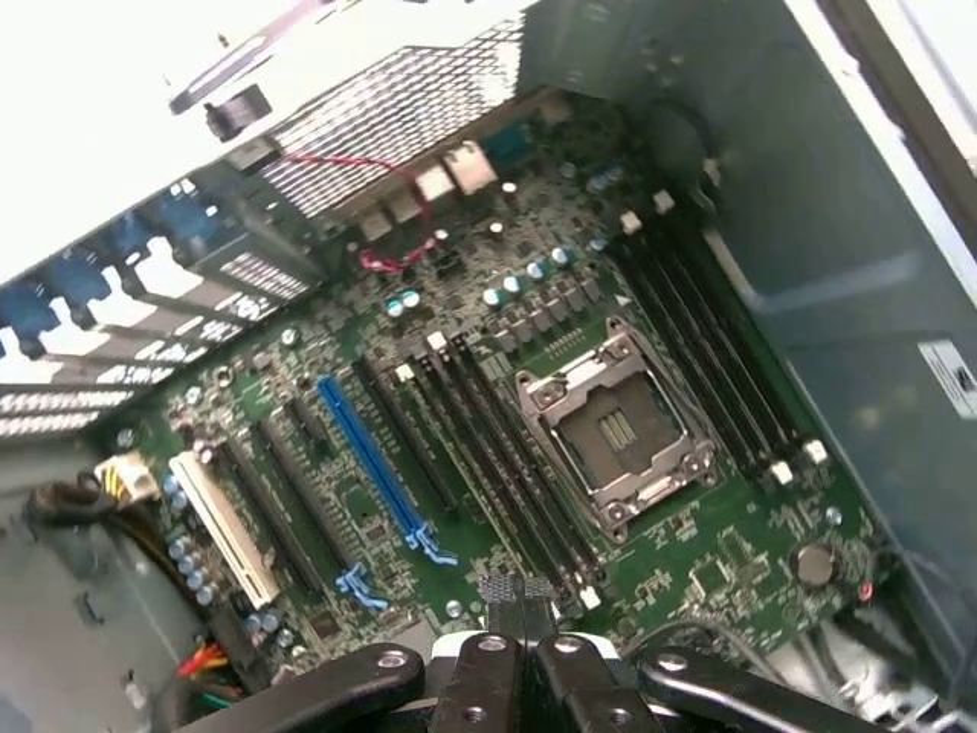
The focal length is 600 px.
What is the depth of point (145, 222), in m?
0.199
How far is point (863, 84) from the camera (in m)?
0.170
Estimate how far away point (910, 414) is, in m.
0.242
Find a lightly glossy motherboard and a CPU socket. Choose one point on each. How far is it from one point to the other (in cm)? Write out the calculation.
Lightly glossy motherboard: at (554, 400), depth ≈ 31.1 cm
CPU socket: at (615, 420), depth ≈ 31.6 cm
Gap across the image ≈ 3.4 cm
Depth gap = 31.6 − 31.1 = 0.5 cm
Total distance = √(gap across the image² + depth gap²) = √(3.4² + 0.5²) = 3.4 cm
